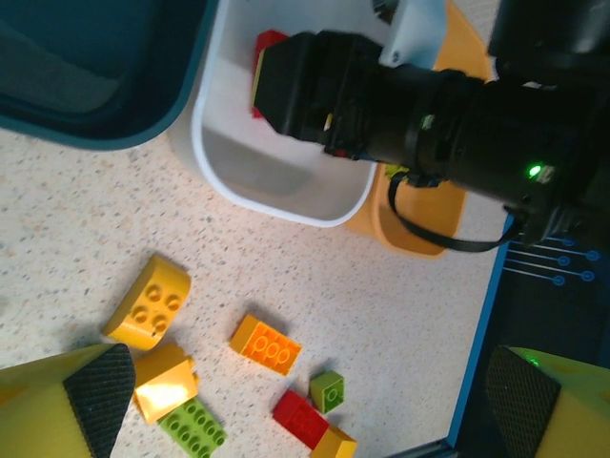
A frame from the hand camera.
Query: Does the orange brick located at (266,344) measure narrower than 0.01 m? (yes/no)
Result: no
Query: If the gripper picked up the yellow brick located at (148,303), would it bring it closer to the camera or farther from the camera to place it at the small green brick located at (327,389)?
Result: farther
Query: relative to the yellow brick located at (148,303), is the small green brick located at (327,389) left or right in the picture?
Result: right
